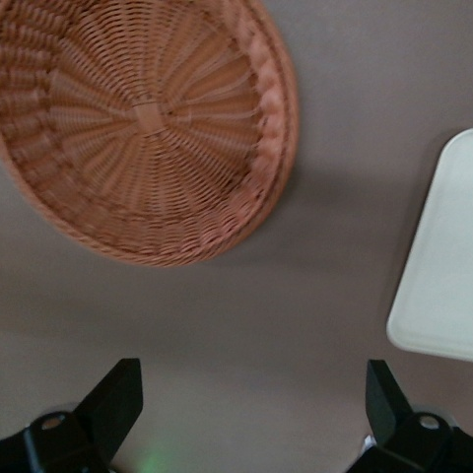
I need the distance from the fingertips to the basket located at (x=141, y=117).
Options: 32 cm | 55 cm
32 cm
